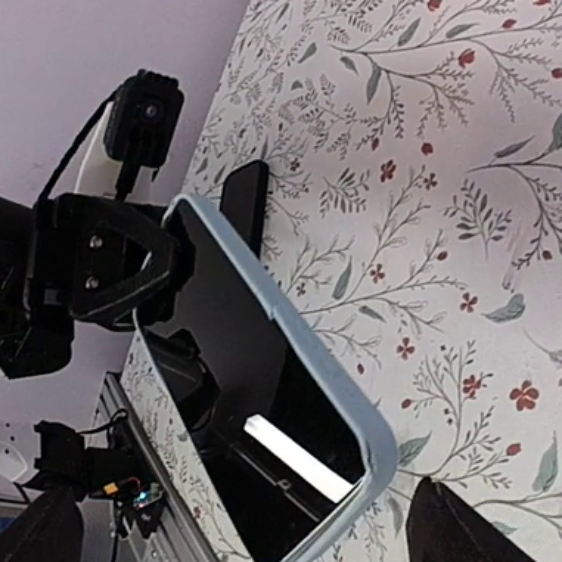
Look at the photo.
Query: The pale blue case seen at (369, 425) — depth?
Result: ~13.3 cm
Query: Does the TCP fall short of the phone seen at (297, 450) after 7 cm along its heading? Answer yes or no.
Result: no
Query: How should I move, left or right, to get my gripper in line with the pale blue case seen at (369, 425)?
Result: right
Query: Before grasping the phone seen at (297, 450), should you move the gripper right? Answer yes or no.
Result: yes
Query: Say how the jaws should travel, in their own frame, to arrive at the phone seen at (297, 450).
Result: right: 1.8 cm, then down: 3.0 cm, then forward: 4.7 cm
